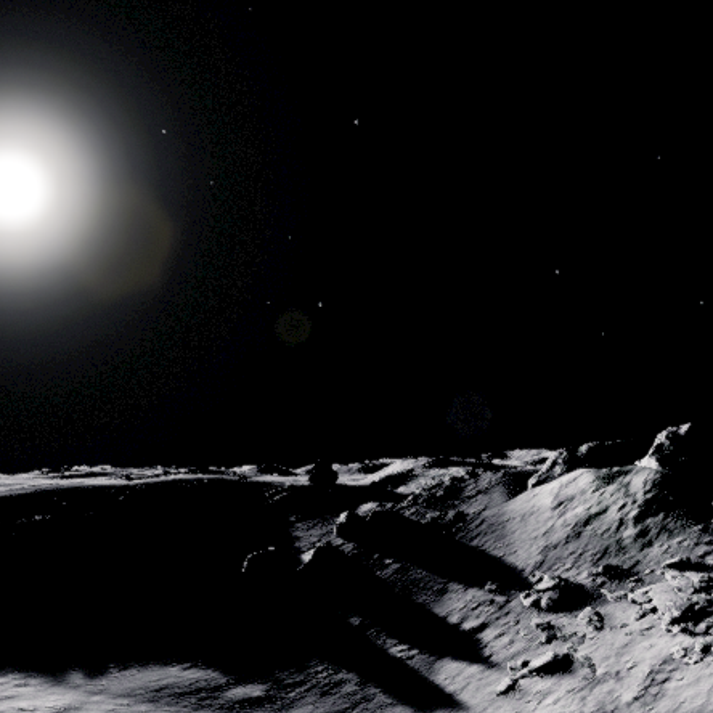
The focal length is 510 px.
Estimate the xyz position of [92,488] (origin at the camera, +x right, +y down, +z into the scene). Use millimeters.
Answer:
(-29784, 15715, 58644)

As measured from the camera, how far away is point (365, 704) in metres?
21.8

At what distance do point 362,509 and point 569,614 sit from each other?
84.8ft

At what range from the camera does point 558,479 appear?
3972 cm

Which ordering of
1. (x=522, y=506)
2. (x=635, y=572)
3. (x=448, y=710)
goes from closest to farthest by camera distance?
1. (x=448, y=710)
2. (x=635, y=572)
3. (x=522, y=506)

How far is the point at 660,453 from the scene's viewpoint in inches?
1377

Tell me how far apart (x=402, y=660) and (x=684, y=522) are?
686 inches

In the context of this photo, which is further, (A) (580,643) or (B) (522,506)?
(B) (522,506)

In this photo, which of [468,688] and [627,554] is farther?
[627,554]

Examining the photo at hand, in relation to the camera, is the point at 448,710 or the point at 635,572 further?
the point at 635,572

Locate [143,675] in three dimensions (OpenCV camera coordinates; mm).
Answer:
(-10500, 16123, 25361)

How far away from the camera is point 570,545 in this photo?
30.2 metres

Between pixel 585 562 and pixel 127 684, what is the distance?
80.3ft

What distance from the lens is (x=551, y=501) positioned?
119 feet

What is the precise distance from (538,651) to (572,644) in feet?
4.98

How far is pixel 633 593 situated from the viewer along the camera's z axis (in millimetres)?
23759

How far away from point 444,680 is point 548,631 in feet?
17.6

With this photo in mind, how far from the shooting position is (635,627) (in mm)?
21680

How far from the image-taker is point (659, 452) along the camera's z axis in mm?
35187

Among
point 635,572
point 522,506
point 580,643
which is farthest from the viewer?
point 522,506

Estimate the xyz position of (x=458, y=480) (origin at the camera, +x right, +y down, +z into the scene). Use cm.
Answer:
(957, 1211, 4713)

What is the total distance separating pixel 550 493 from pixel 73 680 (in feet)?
102

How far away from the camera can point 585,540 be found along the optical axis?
3016 centimetres
